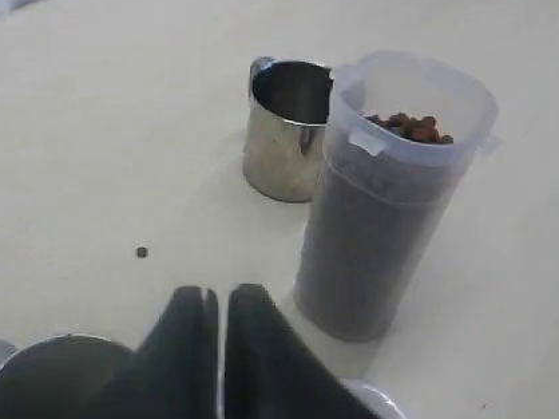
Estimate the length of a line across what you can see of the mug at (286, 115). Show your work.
True span: about 11.2 cm
Opposite edges: (278, 200), (292, 60)
Span in pixels = sqrt((292 - 278)^2 + (200 - 60)^2) = 141 px
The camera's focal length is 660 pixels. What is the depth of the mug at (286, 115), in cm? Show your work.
Depth = focal length * true span / span in pixels = 660 * 11.2 / 141 = 52.4 cm
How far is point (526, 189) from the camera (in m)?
0.571
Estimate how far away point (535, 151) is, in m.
0.612
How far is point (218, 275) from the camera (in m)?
0.472
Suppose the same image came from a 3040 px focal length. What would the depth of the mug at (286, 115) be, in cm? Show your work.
Depth = focal length * true span / span in pixels = 3040 * 11.2 / 141 = 241.5 cm
